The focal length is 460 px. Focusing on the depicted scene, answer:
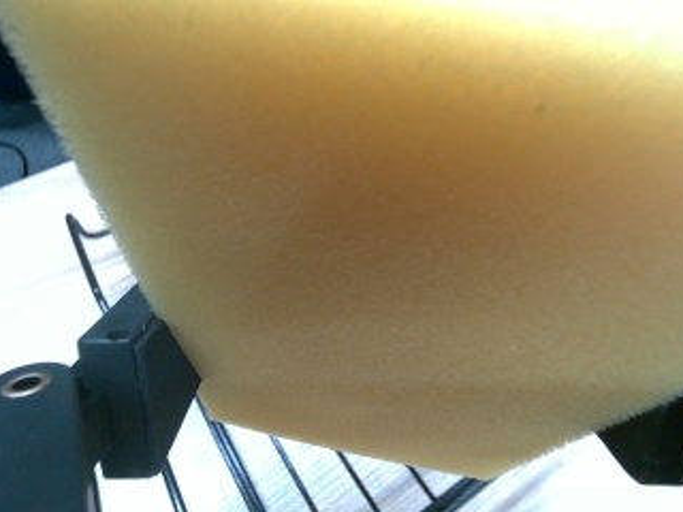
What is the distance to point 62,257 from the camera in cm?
26.7

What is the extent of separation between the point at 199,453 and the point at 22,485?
168 millimetres

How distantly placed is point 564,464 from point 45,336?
255mm

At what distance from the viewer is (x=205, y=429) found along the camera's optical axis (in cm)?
20.6

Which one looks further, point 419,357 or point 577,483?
point 577,483

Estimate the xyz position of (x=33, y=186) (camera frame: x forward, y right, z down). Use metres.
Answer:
(0.305, -0.209, -0.047)

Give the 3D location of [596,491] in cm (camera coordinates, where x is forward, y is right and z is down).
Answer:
(19.0, 10.4, 9.6)

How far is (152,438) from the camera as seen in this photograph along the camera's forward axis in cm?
6.8

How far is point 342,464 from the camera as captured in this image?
197 millimetres

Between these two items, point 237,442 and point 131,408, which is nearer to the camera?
point 131,408

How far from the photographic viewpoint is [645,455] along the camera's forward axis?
75 mm

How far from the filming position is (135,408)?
66 mm

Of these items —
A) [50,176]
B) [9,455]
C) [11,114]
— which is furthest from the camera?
[11,114]

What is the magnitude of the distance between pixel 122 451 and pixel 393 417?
42mm

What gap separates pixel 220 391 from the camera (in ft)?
0.269

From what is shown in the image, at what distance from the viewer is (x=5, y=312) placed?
24.4 cm

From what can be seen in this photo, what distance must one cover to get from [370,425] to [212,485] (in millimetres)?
144

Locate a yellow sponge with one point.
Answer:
[432,214]
